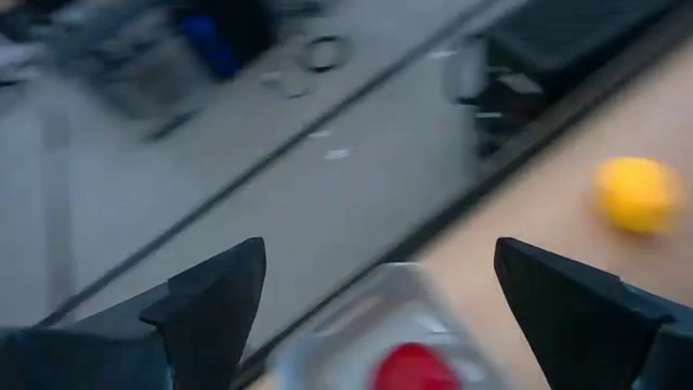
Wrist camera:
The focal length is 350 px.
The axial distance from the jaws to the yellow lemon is 172 mm.
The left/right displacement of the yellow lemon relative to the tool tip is 224 mm right.
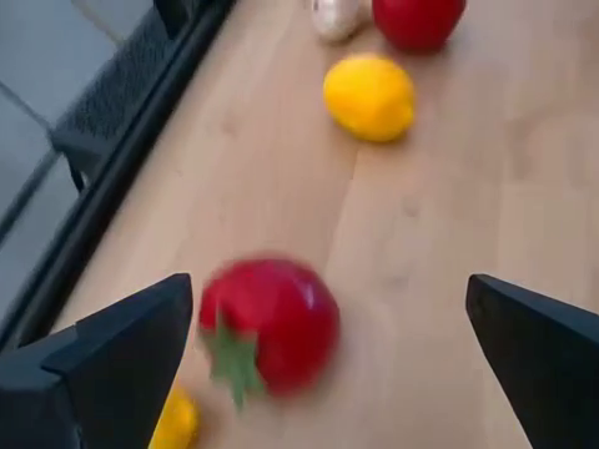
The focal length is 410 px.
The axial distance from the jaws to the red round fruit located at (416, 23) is 226 mm.
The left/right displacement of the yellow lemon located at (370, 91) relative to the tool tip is 35 mm right.
